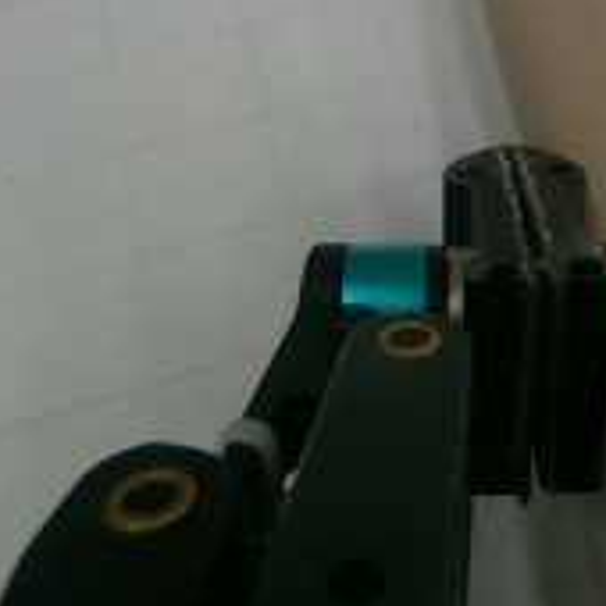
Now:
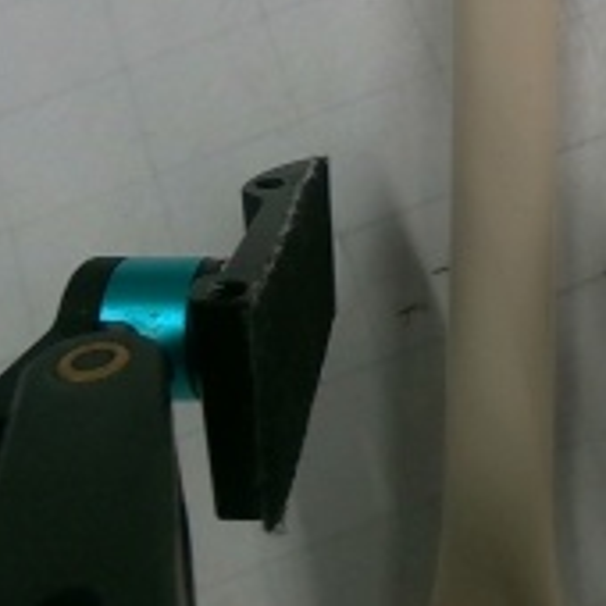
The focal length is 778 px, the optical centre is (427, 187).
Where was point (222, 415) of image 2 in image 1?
on the gripper
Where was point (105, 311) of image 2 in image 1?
on the gripper
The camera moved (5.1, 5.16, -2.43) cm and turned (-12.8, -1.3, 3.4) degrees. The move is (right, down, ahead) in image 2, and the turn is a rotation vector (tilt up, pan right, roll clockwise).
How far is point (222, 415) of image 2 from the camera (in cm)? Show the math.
Match in image 1: it moves with the camera, so can't triangulate
Estimated depth ≈ 6.7 cm
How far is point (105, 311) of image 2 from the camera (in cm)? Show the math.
Match in image 1: it moves with the camera, so can't triangulate
Estimated depth ≈ 7.3 cm
